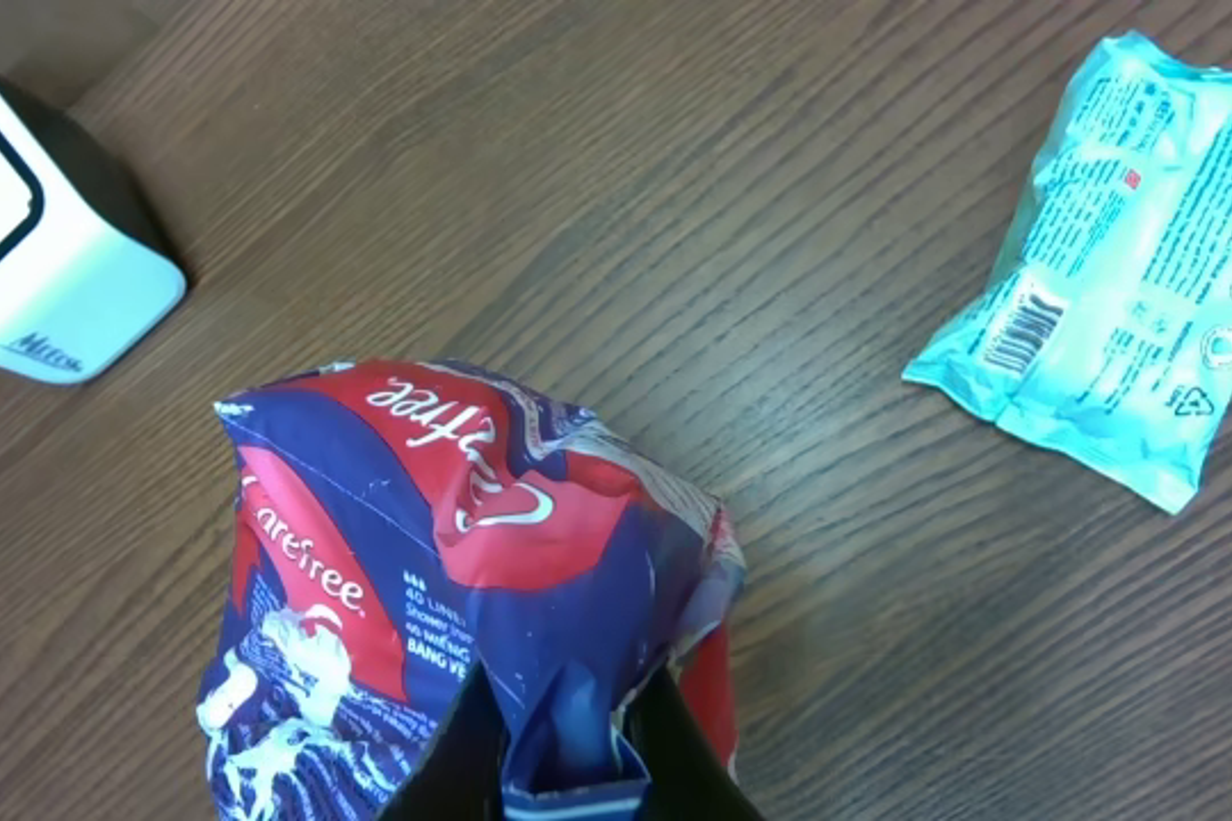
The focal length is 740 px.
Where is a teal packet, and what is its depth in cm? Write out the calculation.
Location: (1112, 261)
Endpoints: (1042, 448), (1228, 71)
Apparent size = √((1228 − 1042)² + (448 − 71)²) = 420 px
Actual size ≈ 12.0 cm
Distance = focal length × actual size ÷ apparent size = 740 × 12.0 ÷ 420 = 21.1 cm
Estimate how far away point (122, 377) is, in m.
0.36
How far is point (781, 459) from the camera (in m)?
0.26
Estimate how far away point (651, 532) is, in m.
0.09
